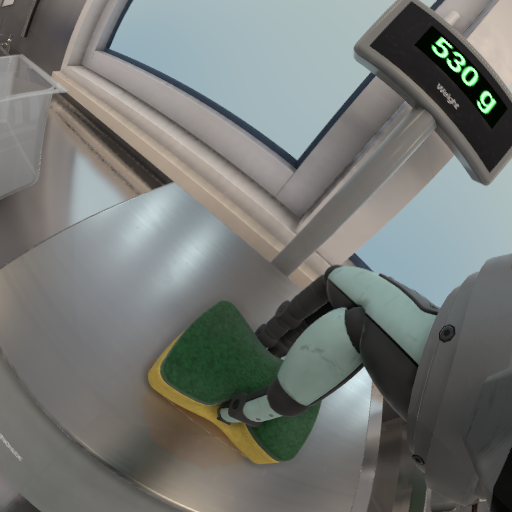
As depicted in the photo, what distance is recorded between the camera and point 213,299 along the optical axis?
174 millimetres

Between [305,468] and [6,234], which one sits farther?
[6,234]

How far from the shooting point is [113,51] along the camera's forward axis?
0.350 meters

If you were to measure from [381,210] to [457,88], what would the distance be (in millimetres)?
196

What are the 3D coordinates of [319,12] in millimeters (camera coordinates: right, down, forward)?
(105, -404, 221)

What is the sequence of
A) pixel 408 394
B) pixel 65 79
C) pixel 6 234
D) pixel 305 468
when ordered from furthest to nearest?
pixel 65 79 > pixel 6 234 > pixel 305 468 > pixel 408 394

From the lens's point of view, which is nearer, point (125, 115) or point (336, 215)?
point (336, 215)

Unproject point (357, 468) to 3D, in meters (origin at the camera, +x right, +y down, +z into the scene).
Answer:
(0.088, 0.185, 0.128)

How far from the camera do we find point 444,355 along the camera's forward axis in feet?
0.104

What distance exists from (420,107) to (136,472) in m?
0.321

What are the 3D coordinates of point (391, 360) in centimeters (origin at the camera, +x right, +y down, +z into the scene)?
(3.6, 2.7, 5.0)

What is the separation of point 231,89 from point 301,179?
0.216 metres

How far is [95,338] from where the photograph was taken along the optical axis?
0.105 meters

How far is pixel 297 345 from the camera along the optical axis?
0.258 feet

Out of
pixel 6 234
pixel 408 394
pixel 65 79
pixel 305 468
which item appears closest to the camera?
pixel 408 394

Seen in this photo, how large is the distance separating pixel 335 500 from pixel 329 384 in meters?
0.152

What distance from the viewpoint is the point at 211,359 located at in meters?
0.108

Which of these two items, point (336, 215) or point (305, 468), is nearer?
point (305, 468)

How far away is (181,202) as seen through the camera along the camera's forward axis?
226 millimetres

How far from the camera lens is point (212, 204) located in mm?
349

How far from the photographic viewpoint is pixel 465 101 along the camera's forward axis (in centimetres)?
10.8

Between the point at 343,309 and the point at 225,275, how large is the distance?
0.438 feet

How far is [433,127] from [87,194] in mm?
437
